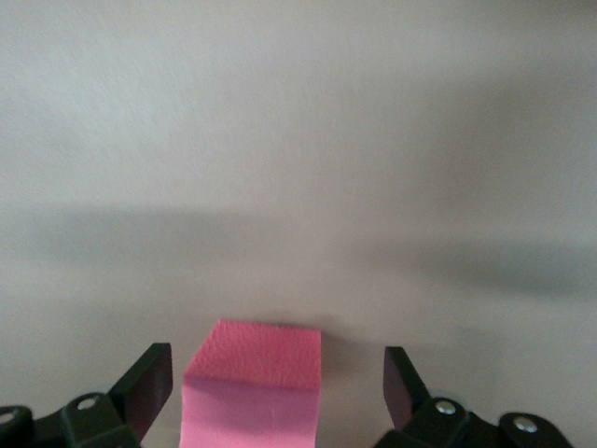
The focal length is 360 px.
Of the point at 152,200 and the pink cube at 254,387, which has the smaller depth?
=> The pink cube at 254,387.
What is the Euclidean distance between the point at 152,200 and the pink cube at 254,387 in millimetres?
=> Approx. 117mm.
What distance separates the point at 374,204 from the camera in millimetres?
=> Approx. 196mm.
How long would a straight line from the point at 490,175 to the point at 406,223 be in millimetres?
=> Approx. 50mm.
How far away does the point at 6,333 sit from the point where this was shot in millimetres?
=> Approx. 219mm.
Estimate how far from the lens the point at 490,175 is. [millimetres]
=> Approx. 190mm.
